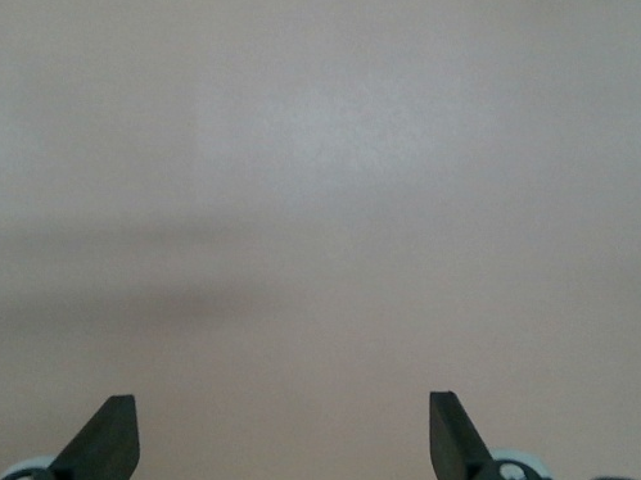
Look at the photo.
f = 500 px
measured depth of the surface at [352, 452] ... 68.2 cm
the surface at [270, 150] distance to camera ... 61.7 cm
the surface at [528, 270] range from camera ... 67.3 cm
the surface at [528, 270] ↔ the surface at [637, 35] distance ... 34.3 cm
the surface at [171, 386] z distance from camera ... 64.5 cm
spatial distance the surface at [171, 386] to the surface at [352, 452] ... 25.7 cm
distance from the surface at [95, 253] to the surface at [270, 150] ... 25.1 cm
